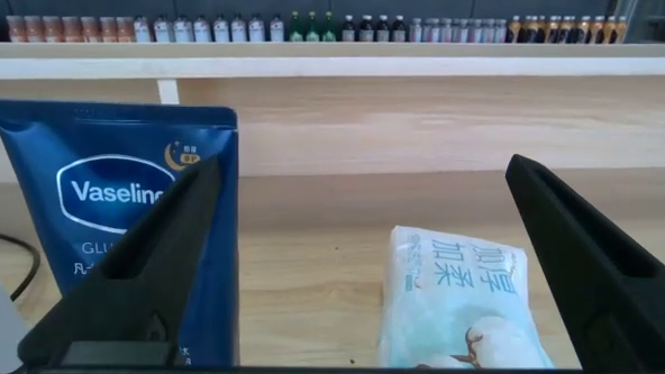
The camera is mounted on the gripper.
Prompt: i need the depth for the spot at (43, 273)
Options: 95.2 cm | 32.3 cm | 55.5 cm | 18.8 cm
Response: 32.3 cm

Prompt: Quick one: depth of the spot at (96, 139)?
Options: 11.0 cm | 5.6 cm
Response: 11.0 cm

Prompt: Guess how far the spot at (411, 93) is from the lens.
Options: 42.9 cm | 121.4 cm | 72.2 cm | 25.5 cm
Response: 42.9 cm

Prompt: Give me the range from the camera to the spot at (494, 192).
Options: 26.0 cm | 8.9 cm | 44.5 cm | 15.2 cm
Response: 44.5 cm

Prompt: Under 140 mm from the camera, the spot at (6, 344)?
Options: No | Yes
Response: No

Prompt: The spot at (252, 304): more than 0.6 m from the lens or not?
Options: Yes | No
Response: No

